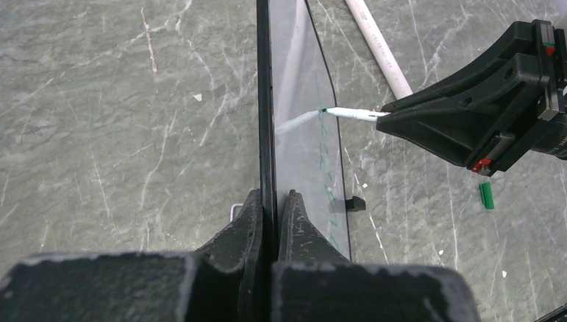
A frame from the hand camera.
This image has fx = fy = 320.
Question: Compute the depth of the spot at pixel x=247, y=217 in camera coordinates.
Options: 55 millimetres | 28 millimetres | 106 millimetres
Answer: 106 millimetres

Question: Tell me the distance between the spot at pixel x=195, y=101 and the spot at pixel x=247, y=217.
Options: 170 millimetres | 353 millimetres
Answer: 353 millimetres

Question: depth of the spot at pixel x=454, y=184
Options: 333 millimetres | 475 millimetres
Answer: 475 millimetres

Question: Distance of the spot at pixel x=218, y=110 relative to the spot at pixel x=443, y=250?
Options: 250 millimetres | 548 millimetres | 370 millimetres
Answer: 370 millimetres

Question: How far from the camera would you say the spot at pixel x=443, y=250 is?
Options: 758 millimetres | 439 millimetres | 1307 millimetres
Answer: 439 millimetres

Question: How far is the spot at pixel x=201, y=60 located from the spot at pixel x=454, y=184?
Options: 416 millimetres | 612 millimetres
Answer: 416 millimetres

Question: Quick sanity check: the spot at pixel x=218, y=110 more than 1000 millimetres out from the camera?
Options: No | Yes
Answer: No

